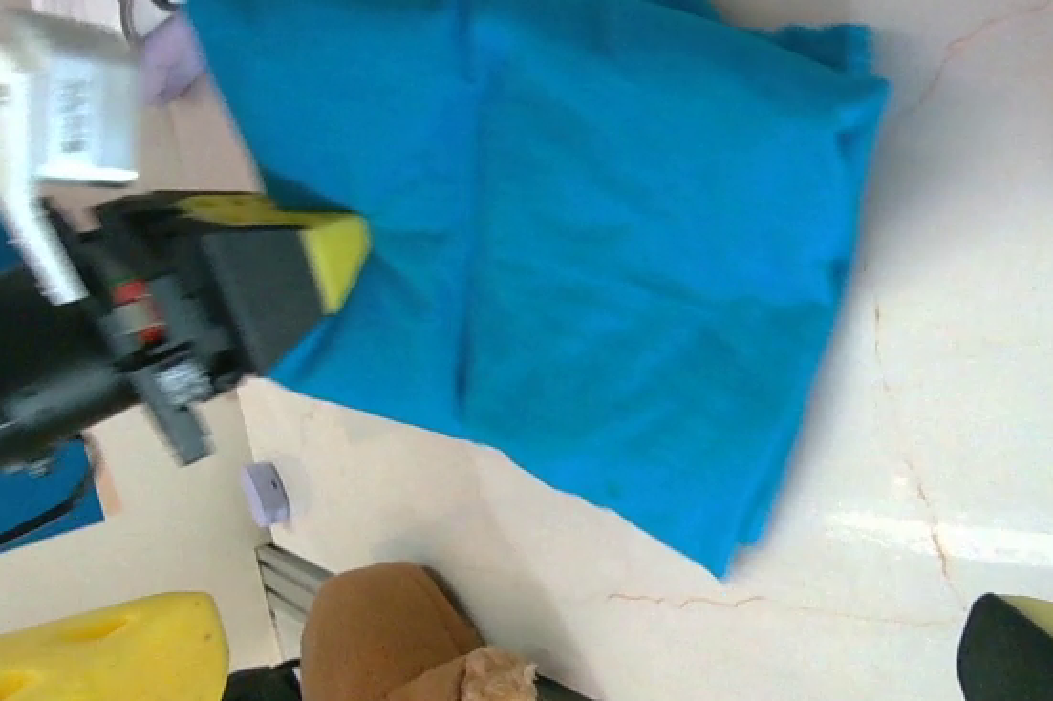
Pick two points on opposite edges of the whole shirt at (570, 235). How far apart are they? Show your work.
True size: about 21.6 cm
Endpoints: (242, 136), (838, 317)
Apparent size = sqrt((838 - 242)^2 + (317 - 136)^2) = 623 px
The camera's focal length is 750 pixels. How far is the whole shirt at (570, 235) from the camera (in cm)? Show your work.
Depth = focal length * true size / apparent size = 750 * 21.6 / 623 = 26.0 cm
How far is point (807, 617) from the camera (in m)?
0.274
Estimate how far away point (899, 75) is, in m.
0.209
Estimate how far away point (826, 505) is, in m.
0.257
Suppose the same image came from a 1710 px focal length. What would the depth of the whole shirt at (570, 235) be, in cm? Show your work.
Depth = focal length * true size / apparent size = 1710 * 21.6 / 623 = 59.3 cm
